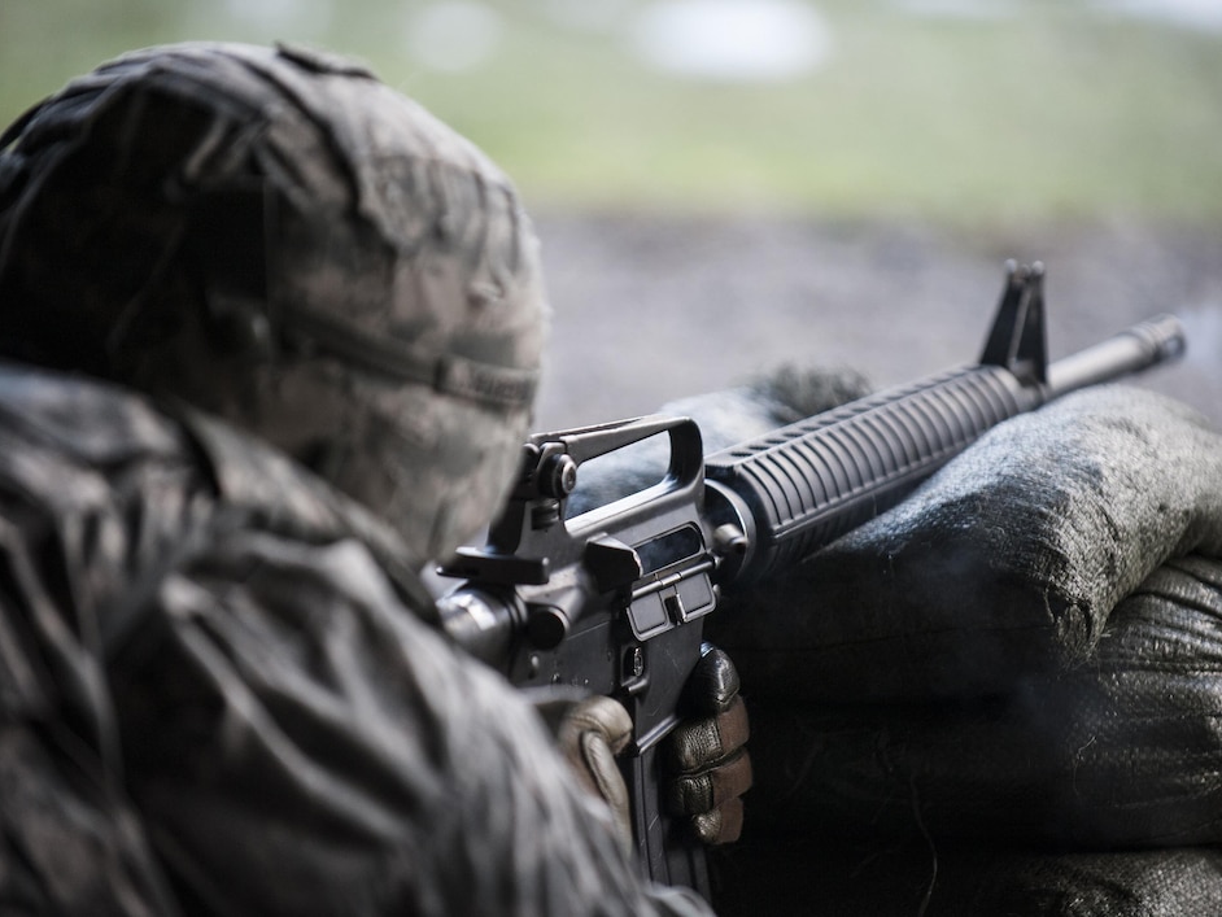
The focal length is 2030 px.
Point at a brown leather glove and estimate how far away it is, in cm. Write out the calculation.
Location: (711, 752)
Edges: (710, 842), (712, 646)
Apparent span = √((712 - 710)² + (842 - 646)²) = 196 px
True span ≈ 10.3 cm
Depth = focal length × true span / apparent span = 2030 × 10.3 / 196 = 106.7 cm
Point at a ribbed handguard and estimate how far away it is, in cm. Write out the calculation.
Location: (855, 459)
Edges: (711, 503), (1038, 385)
Apparent span = √((1038 - 711)² + (503 - 385)²) = 348 px
True span ≈ 20.4 cm
Depth = focal length × true span / apparent span = 2030 × 20.4 / 348 = 119.0 cm
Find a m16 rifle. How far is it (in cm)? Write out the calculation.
Location: (728, 529)
Edges: (496, 664), (1174, 321)
Apparent span = √((1174 - 496)² + (664 - 321)²) = 760 px
True span ≈ 39.7 cm
Depth = focal length × true span / apparent span = 2030 × 39.7 / 760 = 106.0 cm
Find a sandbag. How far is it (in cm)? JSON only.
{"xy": [1011, 557], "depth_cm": 107.7}
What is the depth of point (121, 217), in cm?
76.5
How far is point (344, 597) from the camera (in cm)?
72.3
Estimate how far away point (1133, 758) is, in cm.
108.7
